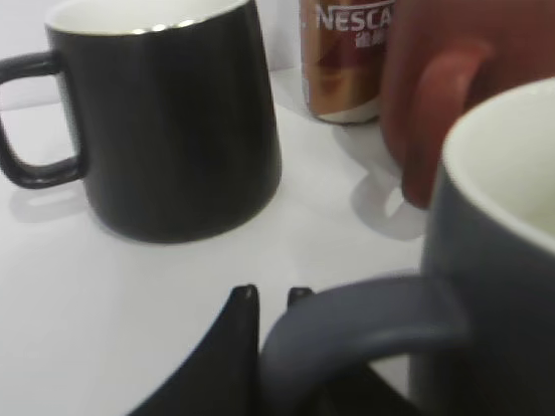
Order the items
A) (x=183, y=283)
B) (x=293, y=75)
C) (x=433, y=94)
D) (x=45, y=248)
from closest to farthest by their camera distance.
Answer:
1. (x=433, y=94)
2. (x=183, y=283)
3. (x=45, y=248)
4. (x=293, y=75)

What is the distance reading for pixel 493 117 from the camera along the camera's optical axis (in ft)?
0.34

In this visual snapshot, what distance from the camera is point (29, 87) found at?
0.33 meters

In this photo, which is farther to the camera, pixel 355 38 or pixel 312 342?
pixel 355 38

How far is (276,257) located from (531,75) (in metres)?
0.11

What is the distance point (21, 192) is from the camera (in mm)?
243

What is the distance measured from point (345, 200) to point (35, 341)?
131 millimetres

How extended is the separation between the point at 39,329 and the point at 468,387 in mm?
141

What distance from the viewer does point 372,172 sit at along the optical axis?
0.23 metres

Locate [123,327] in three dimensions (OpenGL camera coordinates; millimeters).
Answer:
(-52, -40, -166)

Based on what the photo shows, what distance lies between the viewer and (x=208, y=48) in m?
0.17

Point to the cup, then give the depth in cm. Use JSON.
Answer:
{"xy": [512, 268], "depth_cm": 7.0}

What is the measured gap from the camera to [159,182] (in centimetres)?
18.5

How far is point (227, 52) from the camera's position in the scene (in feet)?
0.57

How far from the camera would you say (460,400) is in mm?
85

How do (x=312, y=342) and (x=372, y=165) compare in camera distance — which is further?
(x=372, y=165)

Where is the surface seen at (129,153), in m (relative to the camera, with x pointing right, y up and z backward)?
(-0.055, 0.020, -0.180)

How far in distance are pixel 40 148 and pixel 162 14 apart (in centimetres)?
11.8
